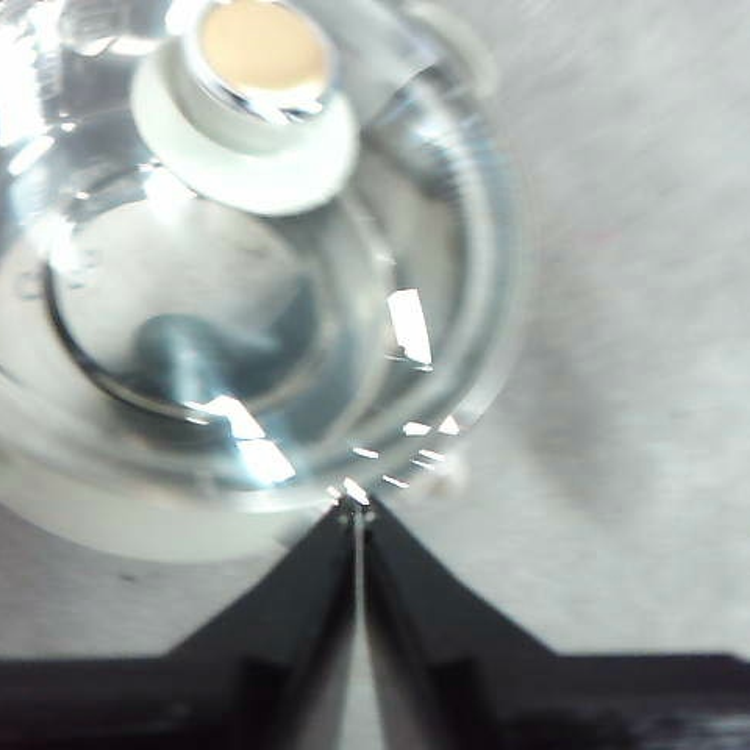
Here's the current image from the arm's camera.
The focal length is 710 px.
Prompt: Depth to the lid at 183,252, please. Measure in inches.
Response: 14.3 inches

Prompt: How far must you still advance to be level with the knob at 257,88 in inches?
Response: 4.3 inches

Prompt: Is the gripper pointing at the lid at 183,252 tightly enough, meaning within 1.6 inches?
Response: nope

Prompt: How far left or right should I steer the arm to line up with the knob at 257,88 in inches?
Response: 1.2 inches left

